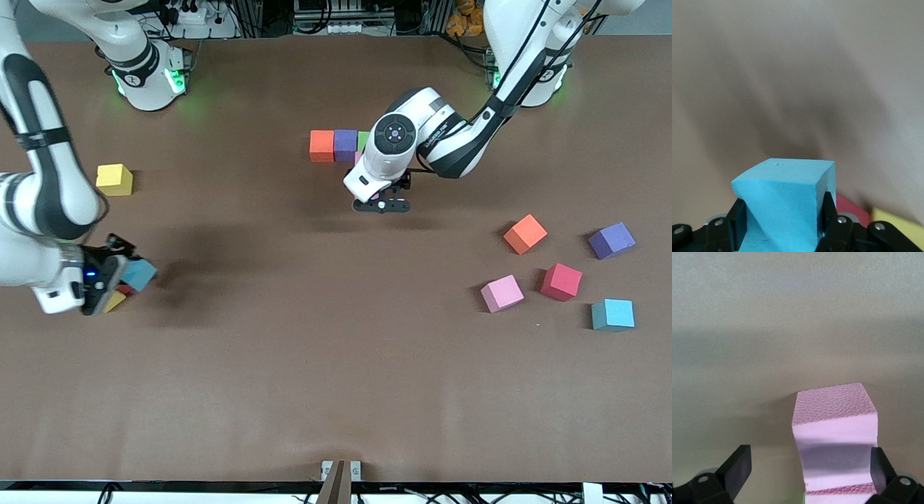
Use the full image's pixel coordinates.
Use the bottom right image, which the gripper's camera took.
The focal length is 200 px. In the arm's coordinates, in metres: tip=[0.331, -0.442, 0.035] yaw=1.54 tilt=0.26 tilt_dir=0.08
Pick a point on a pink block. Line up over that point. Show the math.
Pink block: at (835, 436)
Going straight down, the gripper lands at: (811, 457)
Error right in the picture ~ 0.018 m
Error up in the picture ~ 0.028 m
Picture right, in the arm's axes = (cos(yaw), sin(yaw)) = (cos(1.54), sin(1.54)) = (0.031, 1.000)
Picture up, in the arm's axes = (-sin(yaw), cos(yaw)) = (-1.000, 0.031)
Move = error right * picture right + error up * picture up = 0.018 * (0.031, 1.000) + 0.028 * (-1.000, 0.031) = (-0.027, 0.019) m
New position = tip + move = (0.331, -0.442) + (-0.027, 0.019) = (0.304, -0.423) m
Length of the move = sqrt((-0.027)**2 + 0.019**2) = 0.033 m
Lined up before the move (within 0.02 m)? 0.033 >= 0.02, so no
